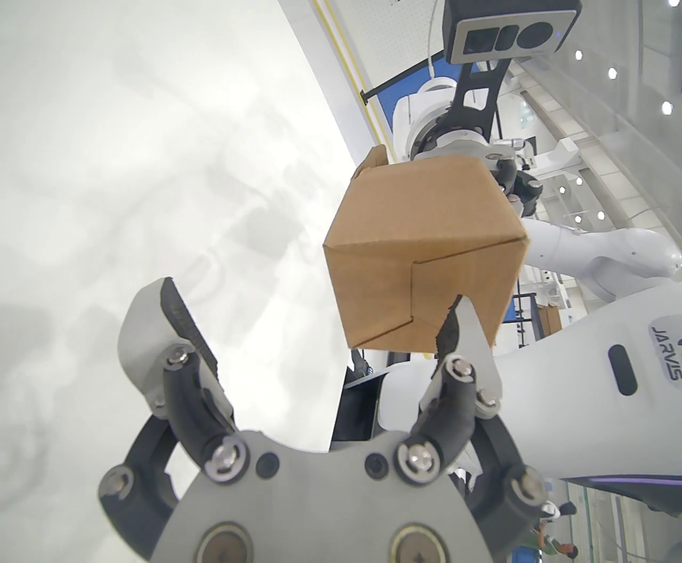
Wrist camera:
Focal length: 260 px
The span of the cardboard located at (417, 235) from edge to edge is 3.2 in.
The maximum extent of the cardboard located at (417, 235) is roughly 4.7 in.
